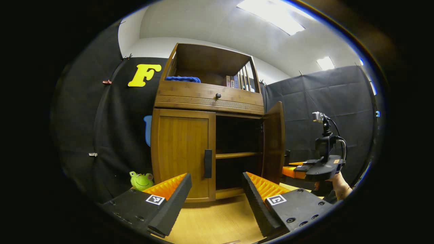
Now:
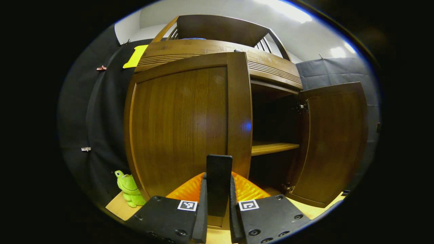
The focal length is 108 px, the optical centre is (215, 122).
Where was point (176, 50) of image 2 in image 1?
[180, 92]
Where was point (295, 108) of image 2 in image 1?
[258, 128]
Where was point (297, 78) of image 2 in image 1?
[261, 106]
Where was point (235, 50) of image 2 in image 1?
[217, 94]
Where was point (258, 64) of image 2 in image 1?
[230, 102]
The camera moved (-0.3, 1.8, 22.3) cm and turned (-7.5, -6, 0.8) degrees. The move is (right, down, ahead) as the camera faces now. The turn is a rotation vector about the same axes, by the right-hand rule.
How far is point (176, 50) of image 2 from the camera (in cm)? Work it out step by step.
Same point in image 1: (180, 92)
Lens distortion: too large to triangulate
Depth ≈ 22.2 cm
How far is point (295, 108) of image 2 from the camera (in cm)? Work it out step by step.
Same point in image 1: (258, 128)
Lens distortion: too large to triangulate
Depth ≈ 33.7 cm
